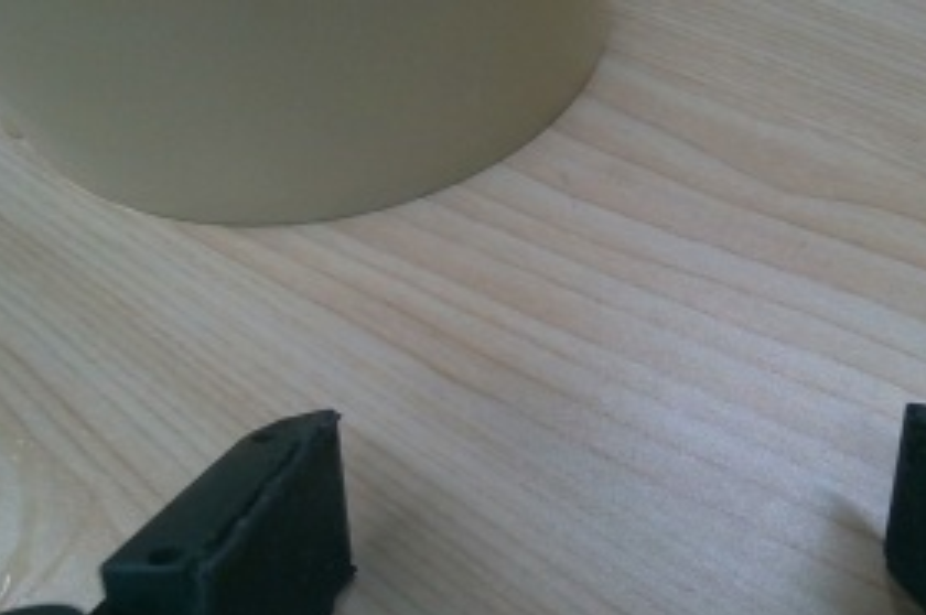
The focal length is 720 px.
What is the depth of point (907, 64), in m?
0.152
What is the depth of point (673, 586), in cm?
10.0
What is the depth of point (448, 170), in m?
0.132
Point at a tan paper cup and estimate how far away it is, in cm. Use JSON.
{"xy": [229, 110], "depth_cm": 10.7}
